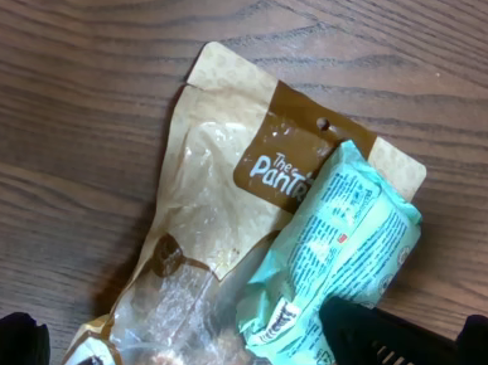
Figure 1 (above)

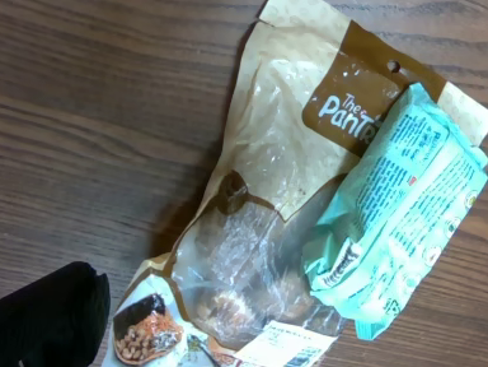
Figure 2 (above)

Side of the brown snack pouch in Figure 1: left.
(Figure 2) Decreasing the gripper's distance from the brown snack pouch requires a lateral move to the right.
